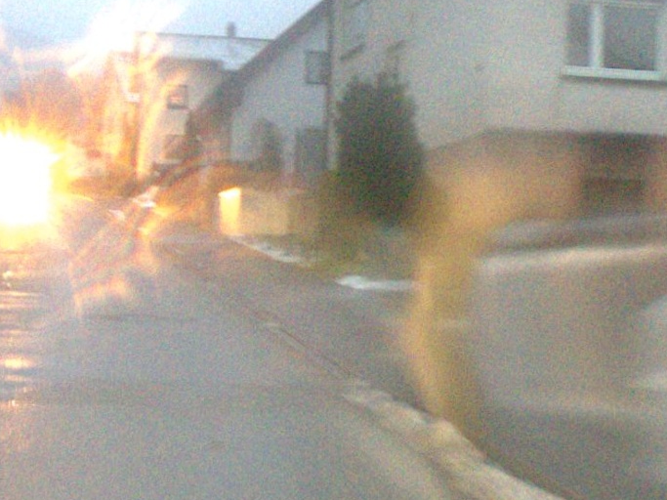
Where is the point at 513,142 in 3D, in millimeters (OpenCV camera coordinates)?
(3024, -1739, 26530)

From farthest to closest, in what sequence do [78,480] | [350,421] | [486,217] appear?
[486,217] > [350,421] > [78,480]

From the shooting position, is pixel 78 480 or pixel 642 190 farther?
pixel 642 190

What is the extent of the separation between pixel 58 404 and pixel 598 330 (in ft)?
31.7

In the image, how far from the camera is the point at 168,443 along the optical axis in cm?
1002

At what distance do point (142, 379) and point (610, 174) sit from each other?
15.2m

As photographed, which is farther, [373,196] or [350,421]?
[373,196]

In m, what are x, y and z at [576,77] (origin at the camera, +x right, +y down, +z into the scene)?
(4.13, -2.80, 26.87)

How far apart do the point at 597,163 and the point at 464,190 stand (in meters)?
2.36

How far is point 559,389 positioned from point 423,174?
1470cm

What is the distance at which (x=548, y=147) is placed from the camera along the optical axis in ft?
87.4

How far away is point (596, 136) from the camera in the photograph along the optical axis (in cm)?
2694

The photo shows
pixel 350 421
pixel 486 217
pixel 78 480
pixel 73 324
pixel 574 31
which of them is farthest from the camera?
pixel 574 31

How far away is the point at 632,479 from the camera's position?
27.8ft

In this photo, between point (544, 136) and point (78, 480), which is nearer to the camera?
point (78, 480)

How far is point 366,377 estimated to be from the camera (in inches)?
551

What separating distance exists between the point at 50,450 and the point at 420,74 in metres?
22.2

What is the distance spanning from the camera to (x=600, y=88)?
26932 mm

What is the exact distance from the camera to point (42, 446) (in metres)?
9.87

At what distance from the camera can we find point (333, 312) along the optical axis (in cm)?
2057

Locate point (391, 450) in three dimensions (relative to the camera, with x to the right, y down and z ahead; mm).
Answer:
(359, 1199, 9979)

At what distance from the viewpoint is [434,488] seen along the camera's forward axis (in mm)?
8608

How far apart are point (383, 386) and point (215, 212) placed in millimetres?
36903
